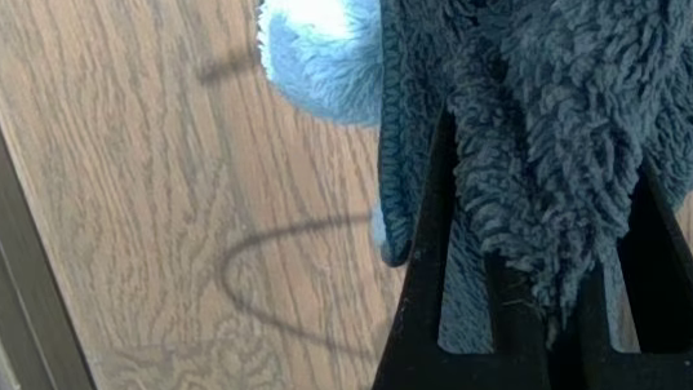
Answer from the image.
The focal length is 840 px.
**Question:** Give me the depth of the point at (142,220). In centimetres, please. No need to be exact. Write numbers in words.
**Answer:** fifty-four centimetres

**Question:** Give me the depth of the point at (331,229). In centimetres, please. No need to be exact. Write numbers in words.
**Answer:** fifty-one centimetres

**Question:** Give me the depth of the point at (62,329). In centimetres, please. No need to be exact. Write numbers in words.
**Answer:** fifty-eight centimetres

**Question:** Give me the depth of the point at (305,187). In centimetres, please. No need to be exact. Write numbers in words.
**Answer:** fifty centimetres

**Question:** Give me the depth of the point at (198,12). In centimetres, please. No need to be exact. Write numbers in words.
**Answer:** forty-six centimetres

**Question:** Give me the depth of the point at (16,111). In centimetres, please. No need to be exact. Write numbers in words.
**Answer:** fifty-two centimetres

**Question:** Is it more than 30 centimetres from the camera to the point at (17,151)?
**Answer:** yes

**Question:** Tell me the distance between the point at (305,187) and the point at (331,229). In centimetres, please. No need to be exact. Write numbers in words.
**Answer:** three centimetres

